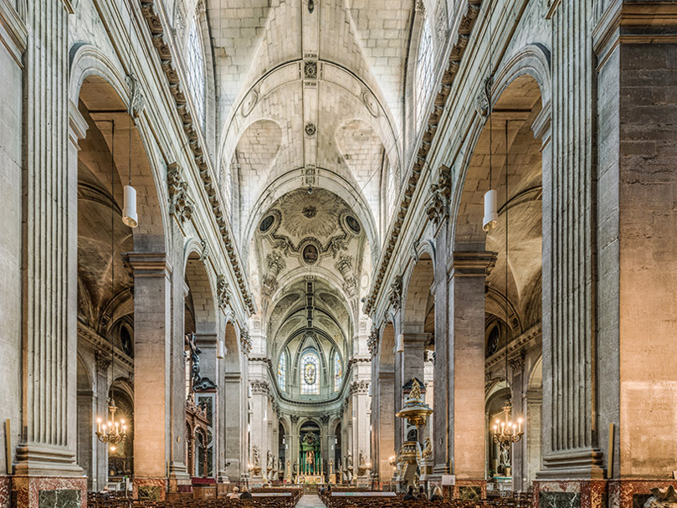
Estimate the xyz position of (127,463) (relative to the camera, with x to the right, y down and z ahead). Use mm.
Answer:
(-10631, 10549, 36450)

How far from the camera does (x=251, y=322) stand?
5060cm

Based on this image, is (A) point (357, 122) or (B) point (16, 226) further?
(A) point (357, 122)

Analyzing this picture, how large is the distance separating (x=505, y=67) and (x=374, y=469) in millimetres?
27181

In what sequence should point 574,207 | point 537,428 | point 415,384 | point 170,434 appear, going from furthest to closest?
point 537,428, point 415,384, point 170,434, point 574,207

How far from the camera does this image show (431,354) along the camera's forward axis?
120ft

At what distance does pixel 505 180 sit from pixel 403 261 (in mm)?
9551

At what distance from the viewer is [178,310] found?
19.0m

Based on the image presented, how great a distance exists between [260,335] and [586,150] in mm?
43447

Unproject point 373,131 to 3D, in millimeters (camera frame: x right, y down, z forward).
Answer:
(1655, -5788, 34760)

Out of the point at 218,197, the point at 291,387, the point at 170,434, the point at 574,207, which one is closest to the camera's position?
the point at 574,207

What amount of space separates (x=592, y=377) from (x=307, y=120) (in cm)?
2734

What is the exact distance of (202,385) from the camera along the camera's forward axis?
91.9ft

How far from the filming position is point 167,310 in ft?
57.2

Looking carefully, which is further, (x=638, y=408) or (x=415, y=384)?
(x=415, y=384)

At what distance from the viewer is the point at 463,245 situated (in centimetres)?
1733

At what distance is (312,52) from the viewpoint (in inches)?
1151

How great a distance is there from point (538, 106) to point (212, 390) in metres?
18.3

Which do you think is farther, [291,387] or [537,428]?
[291,387]

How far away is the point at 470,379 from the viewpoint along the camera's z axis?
16707mm

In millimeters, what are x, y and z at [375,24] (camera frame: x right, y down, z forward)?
(1316, -8243, 26378)

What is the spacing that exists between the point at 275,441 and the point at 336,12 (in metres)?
45.0

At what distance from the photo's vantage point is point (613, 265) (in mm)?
8447
